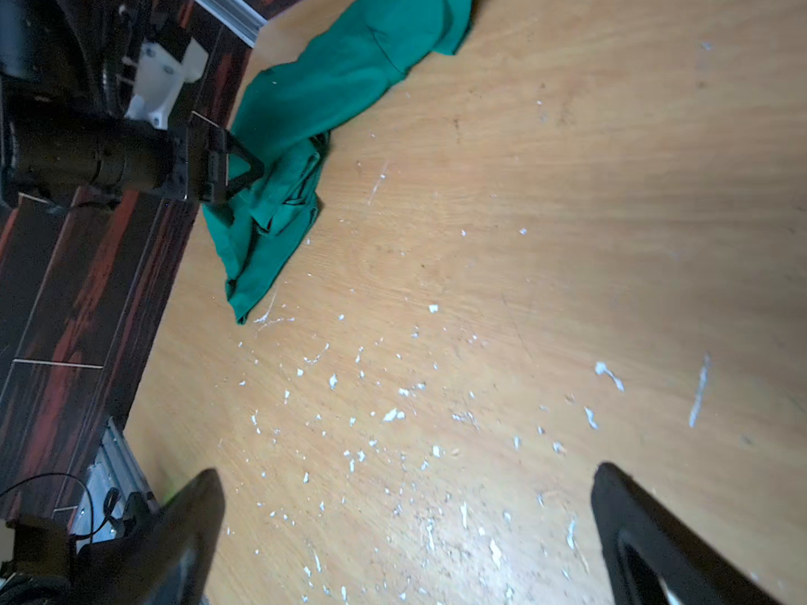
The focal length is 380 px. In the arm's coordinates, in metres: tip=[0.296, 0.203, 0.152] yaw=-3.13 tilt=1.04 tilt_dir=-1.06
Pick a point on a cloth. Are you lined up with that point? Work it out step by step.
Cloth: pixel (409, 16)
Spot straight below the gripper: (567, 459)
Error right in the image ~ -0.078 m
Error up in the image ~ 0.366 m
Image right, in the arm's axes = (cos(yaw), sin(yaw)) = (cos(-3.13), sin(-3.13)) = (-1.000, -0.012)
Image up, in the arm's axes = (-sin(yaw), cos(yaw)) = (0.012, -1.000)
Move = error right * image right + error up * image up = -0.078 * (-1.000, -0.012) + 0.366 * (0.012, -1.000) = (0.082, -0.365) m
New position = tip + move = (0.296, 0.203) + (0.082, -0.365) = (0.378, -0.162) m
Distance to move = sqrt(0.082**2 + (-0.365)**2) = 0.374 m
Lined up (within 0.02 m)? 0.374 >= 0.02, so no
